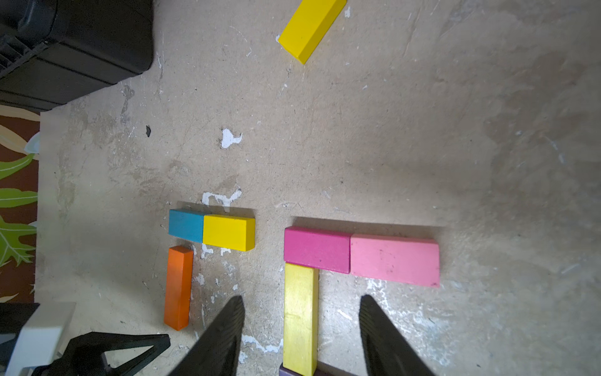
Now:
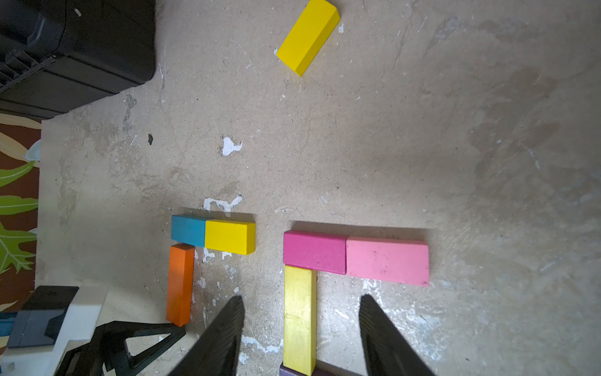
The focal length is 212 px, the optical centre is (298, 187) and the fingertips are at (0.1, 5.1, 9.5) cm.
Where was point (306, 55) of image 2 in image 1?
[310, 41]
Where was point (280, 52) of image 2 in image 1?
[283, 38]
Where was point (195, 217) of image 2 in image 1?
[193, 212]
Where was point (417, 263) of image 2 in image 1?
[426, 263]
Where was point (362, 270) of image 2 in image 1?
[367, 270]
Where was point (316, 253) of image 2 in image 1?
[318, 251]
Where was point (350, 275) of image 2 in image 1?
[354, 275]
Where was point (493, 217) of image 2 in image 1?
[510, 215]
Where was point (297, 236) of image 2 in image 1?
[298, 232]
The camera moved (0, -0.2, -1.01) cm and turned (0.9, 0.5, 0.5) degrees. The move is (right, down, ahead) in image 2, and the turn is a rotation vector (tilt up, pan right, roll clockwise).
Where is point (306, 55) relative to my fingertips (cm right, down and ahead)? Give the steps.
In image 1: (310, 41)
Lens distortion: small
With the camera's turn undone = (310, 41) rotated by (-0.9, -0.5, -0.5) degrees = (307, 46)
Shift in y = 46 − 55 = -9 px, too small to triangulate
Estimated depth ≈ 20.2 cm
Right of the camera ≈ 0.8 cm
Down from the camera ≈ -11.7 cm
Offset = (right, down, depth) − fingertips = (0.8, -11.7, 20.2) − (0.1, 5.1, 9.5) = (0.7, -16.8, 10.7) cm
Between the fingers? no
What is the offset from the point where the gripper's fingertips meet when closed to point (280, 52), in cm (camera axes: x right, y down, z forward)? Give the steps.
In image 1: (283, 38)
Lens distortion: small
With the camera's turn undone = (283, 38) rotated by (-0.9, -0.5, -0.5) degrees = (280, 43)
Shift in y = 43 − 52 = -9 px, too small to triangulate
Estimated depth ≈ 21.1 cm
Right of the camera ≈ -1.8 cm
Down from the camera ≈ -12.5 cm
Offset = (right, down, depth) − fingertips = (-1.8, -12.5, 21.1) − (0.1, 5.1, 9.5) = (-1.9, -17.6, 11.6) cm
Between the fingers? no
